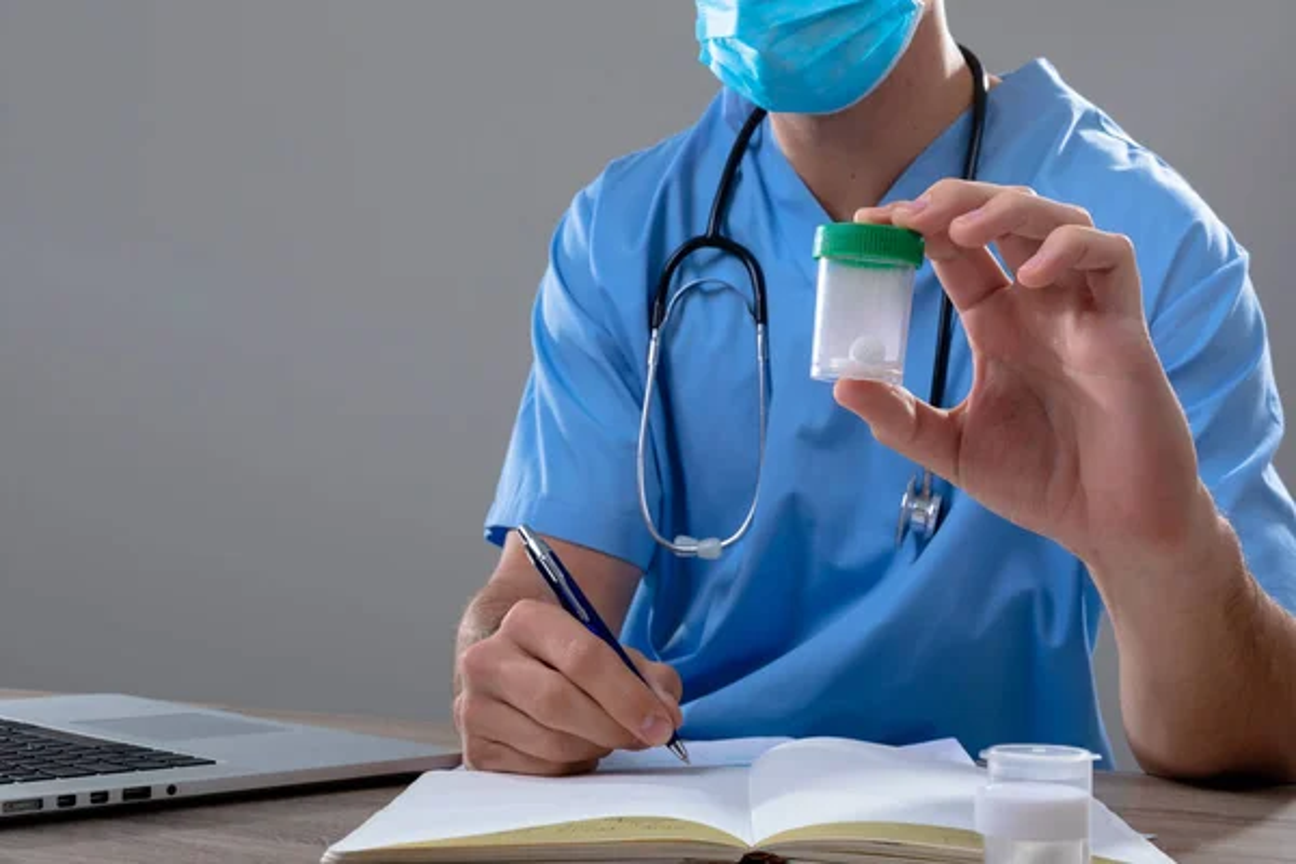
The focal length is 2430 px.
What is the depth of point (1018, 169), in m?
1.39
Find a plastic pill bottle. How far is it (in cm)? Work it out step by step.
Location: (862, 301)
Edges: (856, 379), (871, 225)
Span in the image = √((871 − 856)² + (379 − 225)²) = 155 px
Actual span ≈ 6.9 cm
Distance from the camera = focal length × actual span / span in the image = 2430 × 6.9 / 155 = 108.2 cm
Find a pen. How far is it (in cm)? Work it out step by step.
Location: (582, 610)
Edges: (519, 525), (687, 763)
Span in the image = √((687 − 519)² + (763 − 525)²) = 291 px
Actual span ≈ 13.0 cm
Distance from the camera = focal length × actual span / span in the image = 2430 × 13.0 / 291 = 108.6 cm
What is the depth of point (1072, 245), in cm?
105.4
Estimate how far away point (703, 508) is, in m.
1.41
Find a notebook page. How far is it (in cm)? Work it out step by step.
Location: (551, 802)
Edges: (331, 849), (746, 789)
Span in the image = √((746 − 331)² + (849 − 789)²) = 419 px
Actual span ≈ 17.2 cm
Distance from the camera = focal length × actual span / span in the image = 2430 × 17.2 / 419 = 99.8 cm
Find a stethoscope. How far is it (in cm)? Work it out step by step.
Location: (716, 240)
Edges: (716, 556), (962, 50)
Span in the image = √((962 − 716)² + (556 − 50)²) = 563 px
Actual span ≈ 30.7 cm
Distance from the camera = focal length × actual span / span in the image = 2430 × 30.7 / 563 = 132.5 cm
